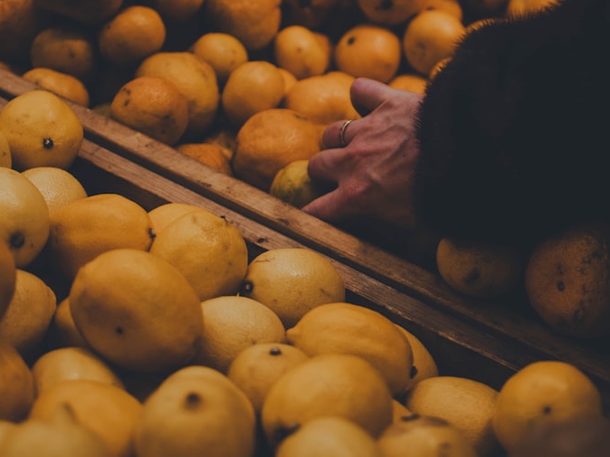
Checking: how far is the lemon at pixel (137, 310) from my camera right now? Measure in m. 0.665 m
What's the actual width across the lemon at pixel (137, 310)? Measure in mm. 71 mm
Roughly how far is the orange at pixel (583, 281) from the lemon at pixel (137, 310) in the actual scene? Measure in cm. 31.7 cm
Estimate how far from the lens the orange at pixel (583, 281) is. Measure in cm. 77.6 cm
